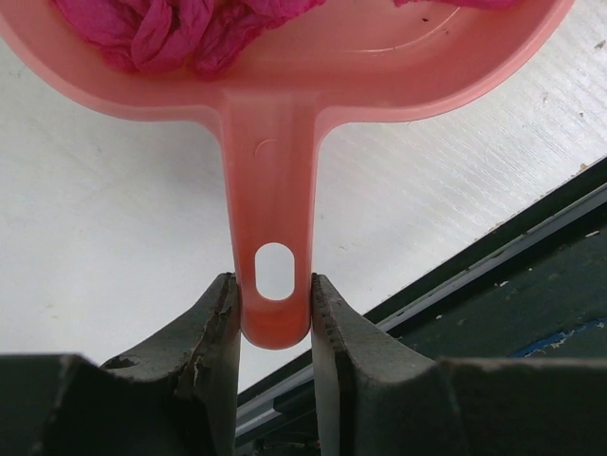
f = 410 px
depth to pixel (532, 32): 3.8 inches.
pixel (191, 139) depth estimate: 6.2 inches.
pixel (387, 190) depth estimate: 6.7 inches.
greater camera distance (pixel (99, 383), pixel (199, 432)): Pixel (199, 432).
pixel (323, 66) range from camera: 4.8 inches.
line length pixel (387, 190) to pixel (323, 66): 2.6 inches.
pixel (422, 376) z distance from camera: 1.5 inches.
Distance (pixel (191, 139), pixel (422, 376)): 5.5 inches.
